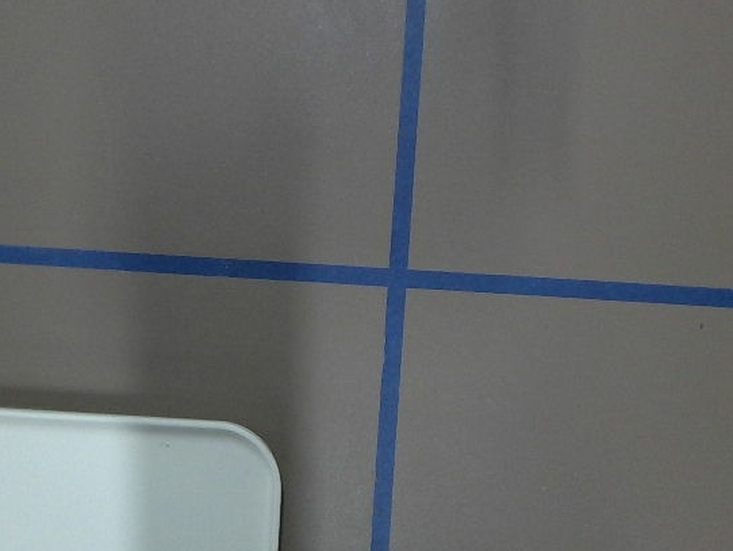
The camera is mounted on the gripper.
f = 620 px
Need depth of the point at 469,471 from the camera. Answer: Looks like 34.8cm.
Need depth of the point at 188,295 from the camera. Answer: Looks like 34.1cm.
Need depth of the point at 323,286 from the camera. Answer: Looks like 34.1cm.
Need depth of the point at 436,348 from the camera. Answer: Looks like 34.3cm.
